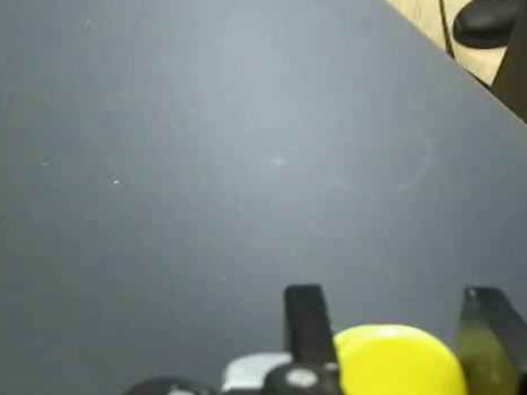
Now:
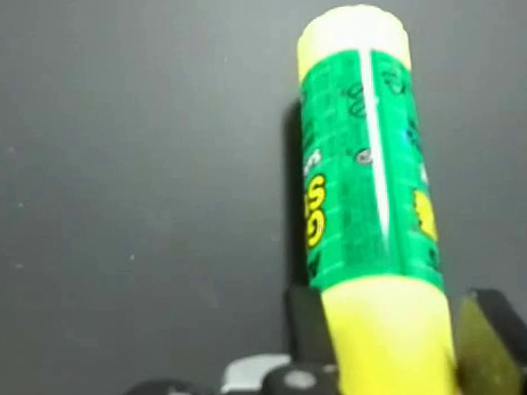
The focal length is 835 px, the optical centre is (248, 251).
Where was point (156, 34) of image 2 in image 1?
[172, 262]
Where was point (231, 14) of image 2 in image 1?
[225, 238]
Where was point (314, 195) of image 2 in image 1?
hidden
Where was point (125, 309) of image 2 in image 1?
out of view
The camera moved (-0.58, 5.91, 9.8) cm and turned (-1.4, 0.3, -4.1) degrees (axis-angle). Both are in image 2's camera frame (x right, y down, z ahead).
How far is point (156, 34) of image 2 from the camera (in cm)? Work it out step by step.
Match in image 1: (172, 262)
Lens distortion: small
With the camera's turn undone = (172, 262) rotated by (1.4, -0.3, 4.1) degrees = (168, 236)
Shift in y = 236 - 34 = 202 px
Pixels from centre = 236 - 251 = -15 px
Depth = (focal length * move down - pixels from centre * move ahead) / shift = (835 * 5.91 - (-15) * 9.8) / 202 = (4934.85 - (-147)) / 202 = 5081.85 / 202 = 25.2 cm
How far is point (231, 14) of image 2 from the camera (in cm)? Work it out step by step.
Match in image 1: (225, 238)
Lens distortion: small
With the camera's turn undone = (225, 238) rotated by (1.4, -0.3, 4.1) degrees = (222, 216)
Shift in y = 216 - 14 = 202 px
Pixels from centre = 216 - 251 = -35 px
Depth = (focal length * move down - pixels from centre * move ahead) / shift = (835 * 5.91 - (-35) * 9.8) / 202 = (4934.85 - (-343)) / 202 = 5277.85 / 202 = 26.1 cm
